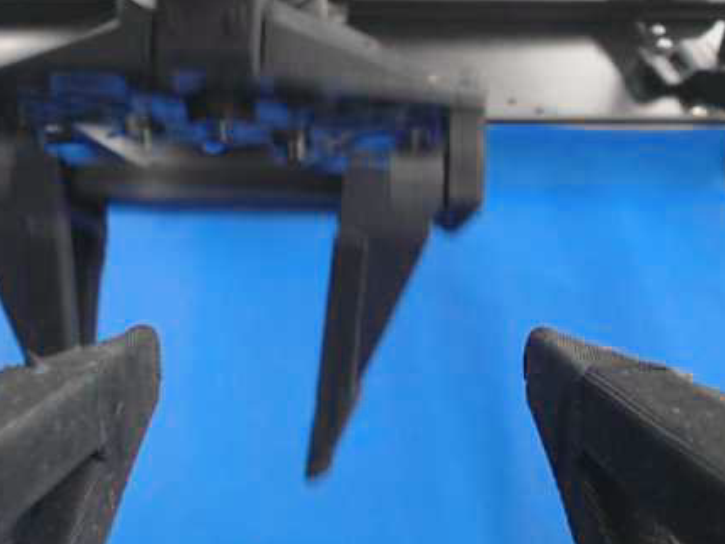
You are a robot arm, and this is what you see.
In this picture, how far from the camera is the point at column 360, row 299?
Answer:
259 mm
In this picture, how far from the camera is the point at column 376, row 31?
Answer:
774 mm
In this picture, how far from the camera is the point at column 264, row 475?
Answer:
491 mm
